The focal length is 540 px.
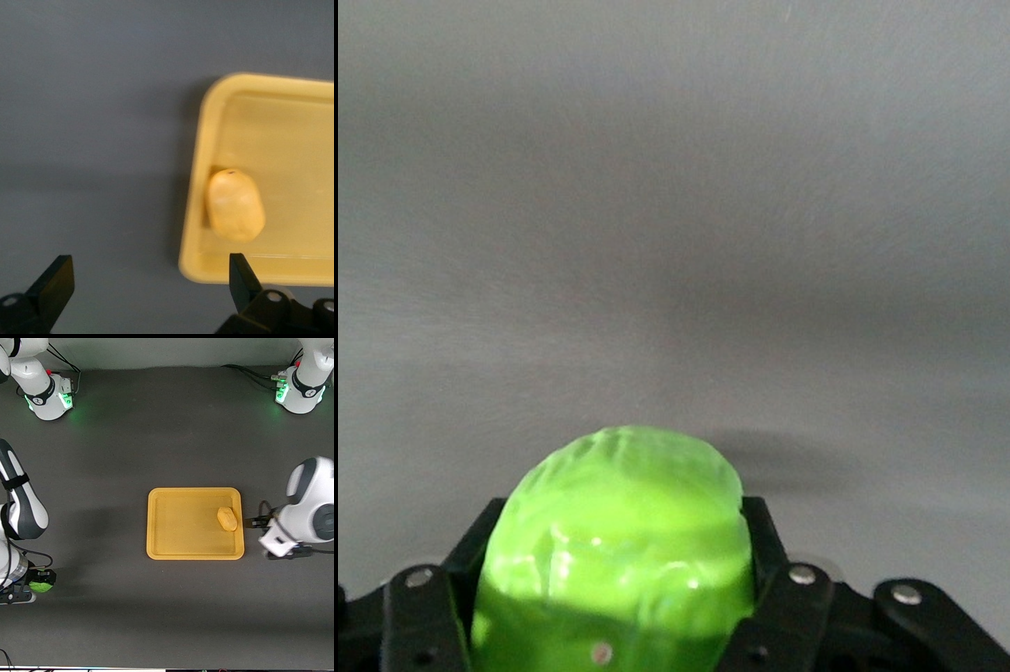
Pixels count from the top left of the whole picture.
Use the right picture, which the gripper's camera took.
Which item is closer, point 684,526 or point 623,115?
point 684,526

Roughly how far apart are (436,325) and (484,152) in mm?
67

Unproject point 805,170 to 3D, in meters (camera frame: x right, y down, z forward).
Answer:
(0.048, -0.061, 0.201)

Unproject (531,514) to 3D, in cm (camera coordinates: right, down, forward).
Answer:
(-3.2, 4.0, 12.0)

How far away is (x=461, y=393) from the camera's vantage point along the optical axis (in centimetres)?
19.9

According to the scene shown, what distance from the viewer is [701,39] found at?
20.1 centimetres

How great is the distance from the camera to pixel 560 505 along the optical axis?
0.390 ft

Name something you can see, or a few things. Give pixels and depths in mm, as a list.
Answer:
- apple [621, 538]: 113 mm

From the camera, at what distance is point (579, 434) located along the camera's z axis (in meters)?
0.200

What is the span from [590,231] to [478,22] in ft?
0.297

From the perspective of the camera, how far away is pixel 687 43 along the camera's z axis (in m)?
0.201

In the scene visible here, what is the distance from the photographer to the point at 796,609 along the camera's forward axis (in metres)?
0.100

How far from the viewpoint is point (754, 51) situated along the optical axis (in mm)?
201

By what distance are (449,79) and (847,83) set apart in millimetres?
148

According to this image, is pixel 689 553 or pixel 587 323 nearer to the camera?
pixel 689 553

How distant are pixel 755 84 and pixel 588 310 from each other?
0.104 metres

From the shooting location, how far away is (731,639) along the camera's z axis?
8.8cm

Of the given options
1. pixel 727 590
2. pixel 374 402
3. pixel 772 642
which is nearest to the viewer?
pixel 772 642
